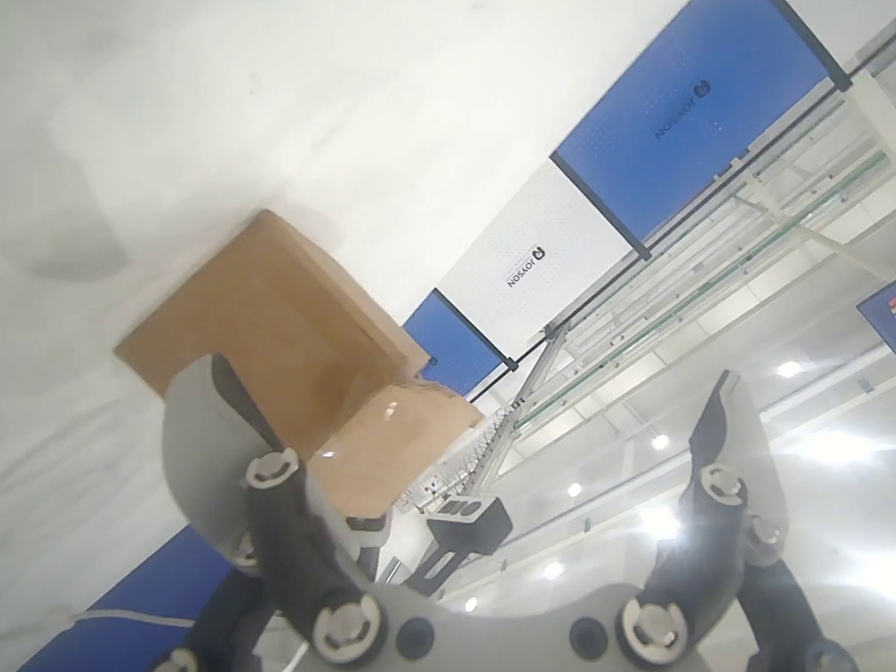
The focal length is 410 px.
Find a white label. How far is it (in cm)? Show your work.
Location: (550, 244)
Edge pixels: (469, 320), (589, 204)
Size in the image = √((589 − 469)² + (320 − 204)²) = 167 px
Real size ≈ 131.6 cm
Depth = focal length × real size ÷ size in the image = 410 × 131.6 ÷ 167 = 323.1 cm
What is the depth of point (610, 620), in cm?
6.2
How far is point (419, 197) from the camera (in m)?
0.29
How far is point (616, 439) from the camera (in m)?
5.33
